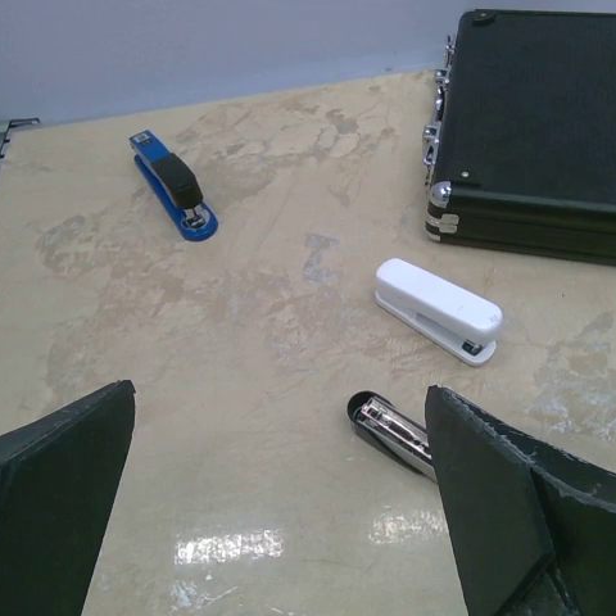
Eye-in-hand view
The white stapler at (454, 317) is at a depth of 36cm.
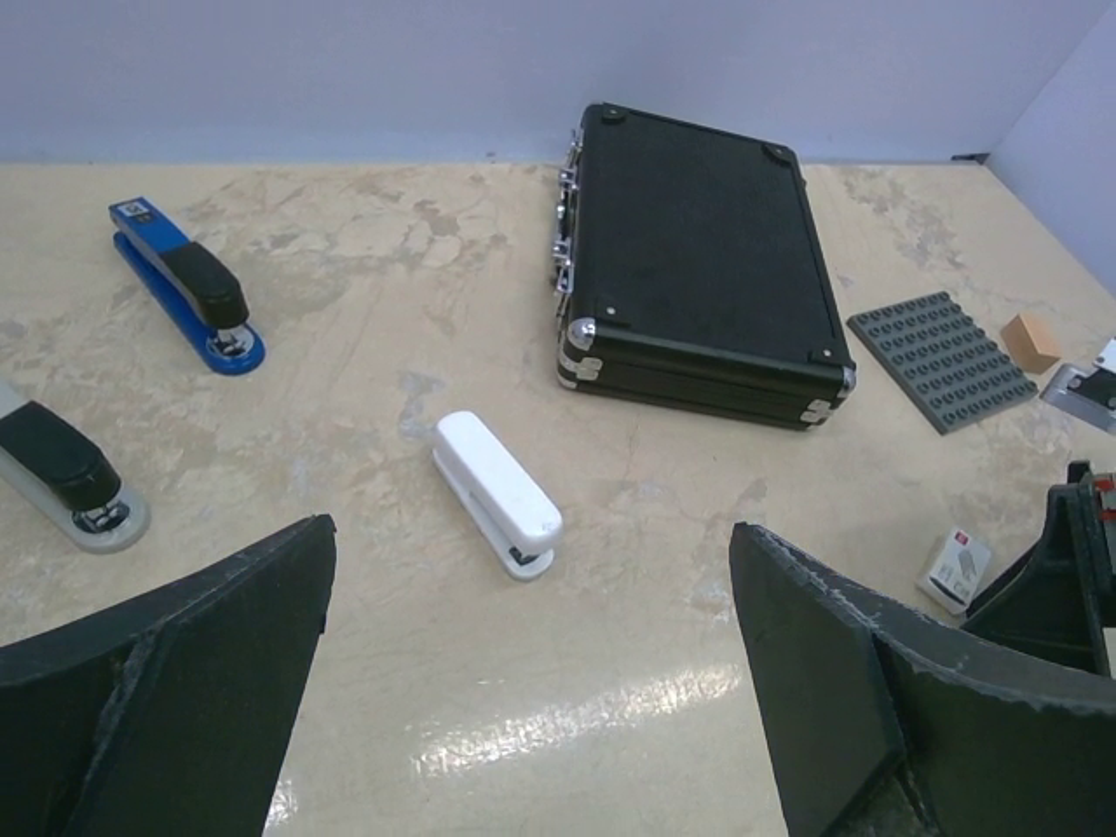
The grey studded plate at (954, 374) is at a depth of 58cm.
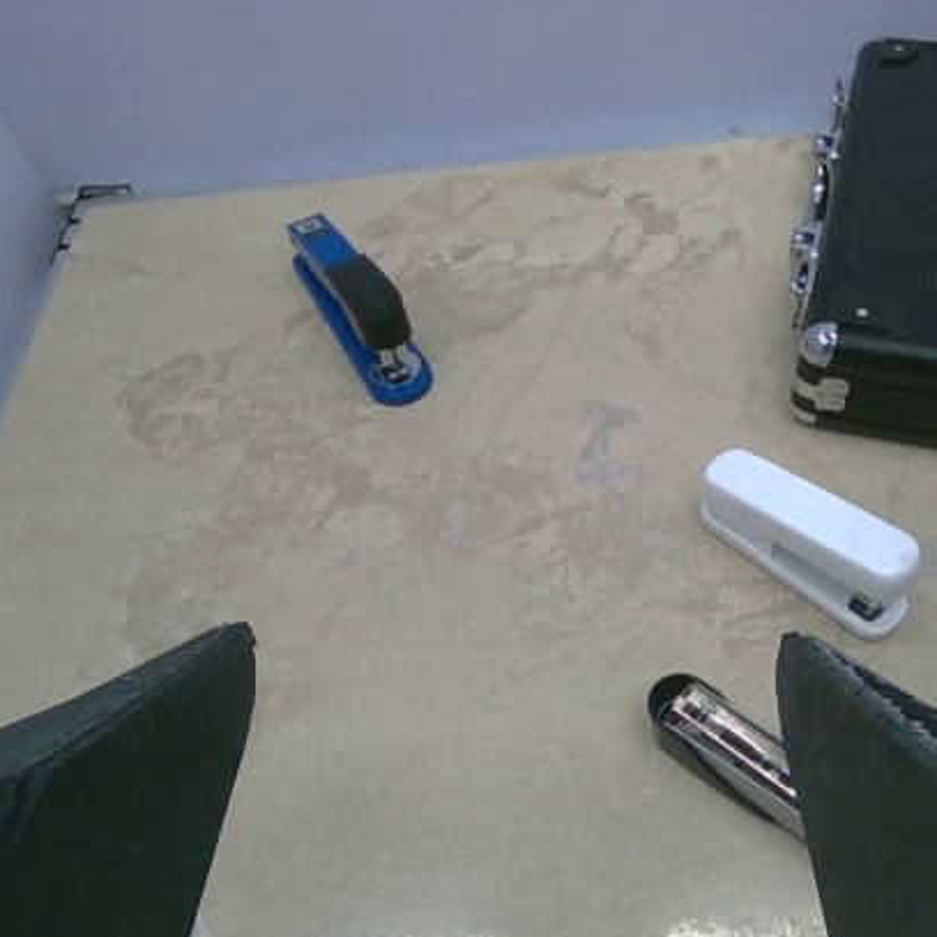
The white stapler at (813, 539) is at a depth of 38cm.
